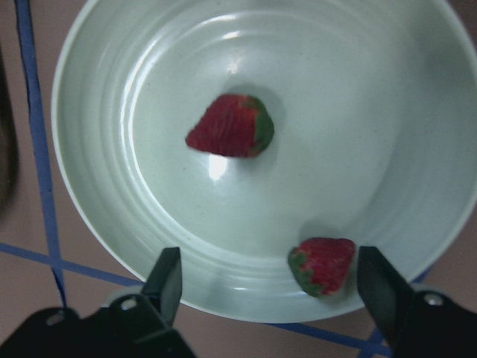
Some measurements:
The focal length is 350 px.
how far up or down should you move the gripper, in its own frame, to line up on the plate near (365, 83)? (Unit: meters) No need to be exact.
up 0.08 m
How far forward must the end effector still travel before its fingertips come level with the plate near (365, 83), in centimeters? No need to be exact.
1 cm
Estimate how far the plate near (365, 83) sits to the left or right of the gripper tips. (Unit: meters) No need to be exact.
right 0.04 m
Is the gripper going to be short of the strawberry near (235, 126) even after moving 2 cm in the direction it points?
no
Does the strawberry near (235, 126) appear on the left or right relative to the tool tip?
left
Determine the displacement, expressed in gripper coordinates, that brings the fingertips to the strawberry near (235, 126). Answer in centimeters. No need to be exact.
left 2 cm, then up 6 cm, then forward 1 cm
